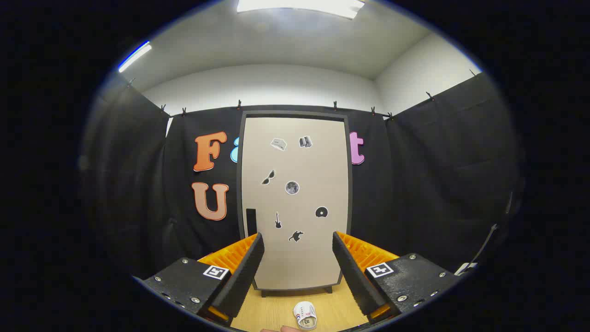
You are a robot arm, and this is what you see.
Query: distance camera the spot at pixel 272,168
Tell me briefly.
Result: I'd estimate 45.7 centimeters.
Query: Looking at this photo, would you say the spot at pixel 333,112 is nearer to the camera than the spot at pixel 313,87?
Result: Yes
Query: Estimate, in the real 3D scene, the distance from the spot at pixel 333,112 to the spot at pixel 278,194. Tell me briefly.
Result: Somewhere around 98.5 centimeters.
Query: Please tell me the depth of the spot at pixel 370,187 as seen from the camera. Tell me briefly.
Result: 106.1 centimeters from the camera.
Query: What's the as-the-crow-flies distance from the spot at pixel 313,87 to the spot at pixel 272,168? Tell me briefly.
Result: It's about 144.4 centimeters.
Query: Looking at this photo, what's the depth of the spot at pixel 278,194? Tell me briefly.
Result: About 45.4 centimeters from the camera.
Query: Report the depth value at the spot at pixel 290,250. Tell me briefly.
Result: The camera is 45.1 centimeters from the spot at pixel 290,250.
